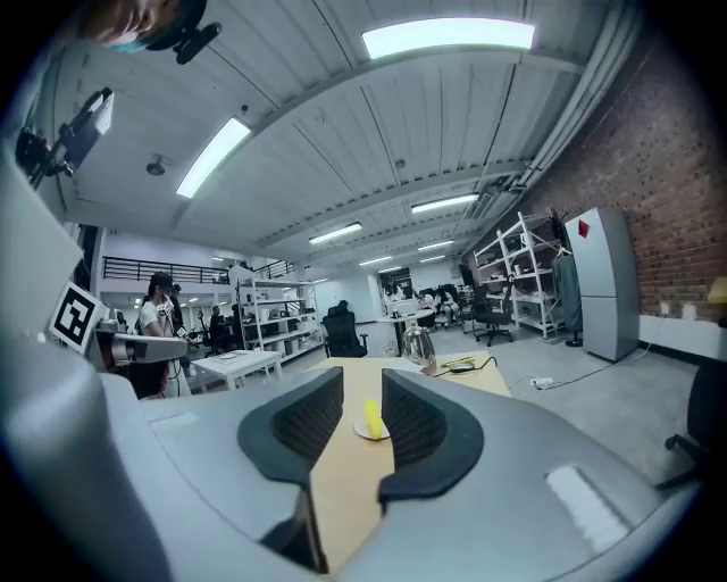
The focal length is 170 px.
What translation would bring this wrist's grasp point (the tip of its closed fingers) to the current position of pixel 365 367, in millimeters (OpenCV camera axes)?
(12, 415, 787)

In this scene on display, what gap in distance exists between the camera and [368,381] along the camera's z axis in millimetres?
722

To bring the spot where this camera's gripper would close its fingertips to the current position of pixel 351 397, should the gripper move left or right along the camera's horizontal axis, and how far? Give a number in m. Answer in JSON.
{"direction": "left", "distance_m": 0.044}

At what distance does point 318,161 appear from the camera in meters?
1.834

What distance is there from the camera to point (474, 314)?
9.619 feet

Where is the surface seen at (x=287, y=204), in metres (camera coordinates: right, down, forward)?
(-1.268, -1.323, 2.554)

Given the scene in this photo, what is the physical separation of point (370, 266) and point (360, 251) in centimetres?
57.3

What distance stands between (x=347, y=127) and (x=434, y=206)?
1899 millimetres

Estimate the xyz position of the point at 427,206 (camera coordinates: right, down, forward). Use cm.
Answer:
(108.3, -132.4, 268.2)

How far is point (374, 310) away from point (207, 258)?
26.106ft

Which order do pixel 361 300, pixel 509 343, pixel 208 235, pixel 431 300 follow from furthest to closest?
pixel 361 300
pixel 431 300
pixel 208 235
pixel 509 343

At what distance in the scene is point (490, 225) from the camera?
388.9 cm

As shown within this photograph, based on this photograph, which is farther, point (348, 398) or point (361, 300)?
point (361, 300)

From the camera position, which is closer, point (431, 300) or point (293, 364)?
point (293, 364)

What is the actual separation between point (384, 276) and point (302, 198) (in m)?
3.549

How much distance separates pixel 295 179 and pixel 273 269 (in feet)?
17.818

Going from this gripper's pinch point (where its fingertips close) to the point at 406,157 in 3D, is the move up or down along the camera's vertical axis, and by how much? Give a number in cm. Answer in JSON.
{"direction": "up", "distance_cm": 175.3}

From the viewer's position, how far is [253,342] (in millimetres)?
2973

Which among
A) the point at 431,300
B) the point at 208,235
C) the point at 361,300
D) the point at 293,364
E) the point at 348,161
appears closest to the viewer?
the point at 348,161

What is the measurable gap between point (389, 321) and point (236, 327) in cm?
336.9

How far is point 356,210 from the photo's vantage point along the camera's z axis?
9.369 feet

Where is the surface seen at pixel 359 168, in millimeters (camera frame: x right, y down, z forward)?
(-66, -1577, 2089)

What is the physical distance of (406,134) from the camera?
1582 mm

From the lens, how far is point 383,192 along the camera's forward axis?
8.794 ft

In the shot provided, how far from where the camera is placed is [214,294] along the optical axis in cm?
635.6

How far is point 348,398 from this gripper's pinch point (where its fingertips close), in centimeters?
63.8
